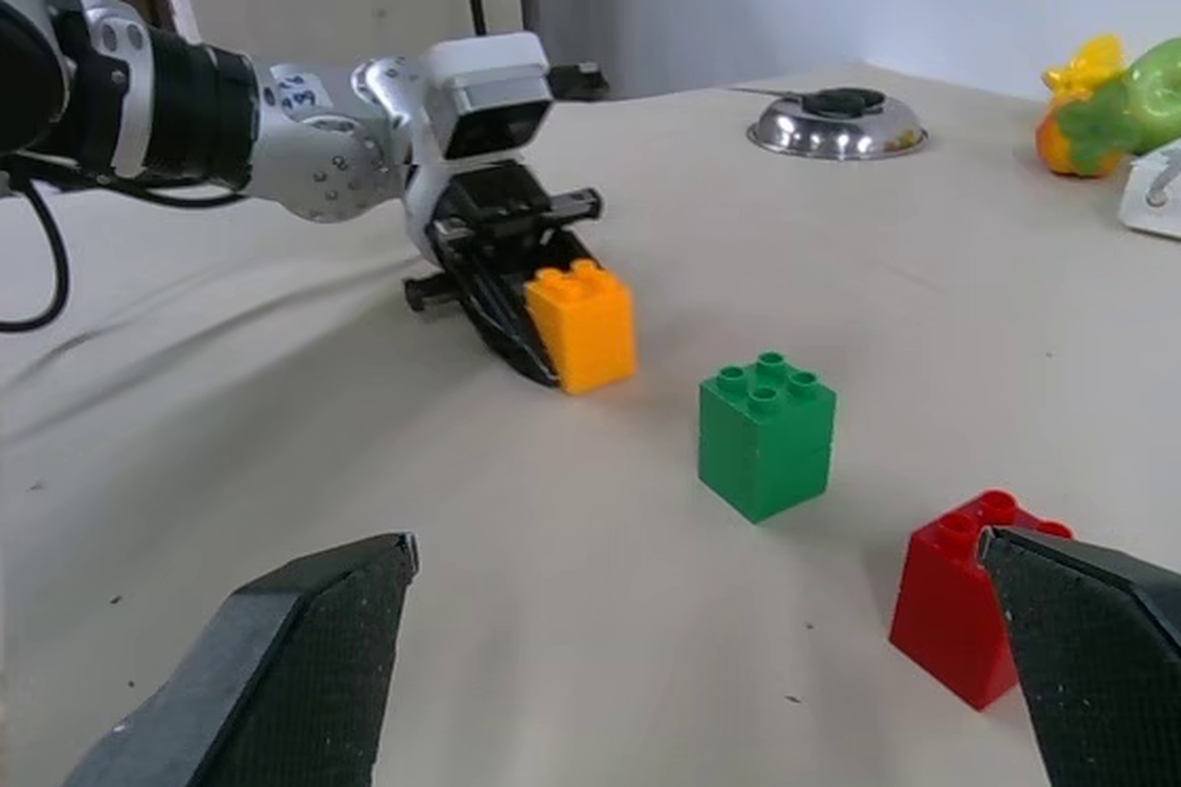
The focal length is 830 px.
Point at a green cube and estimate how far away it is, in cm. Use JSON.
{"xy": [764, 431], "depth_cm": 25.2}
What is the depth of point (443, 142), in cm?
34.4
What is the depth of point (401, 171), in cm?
38.8
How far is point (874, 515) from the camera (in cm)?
27.0
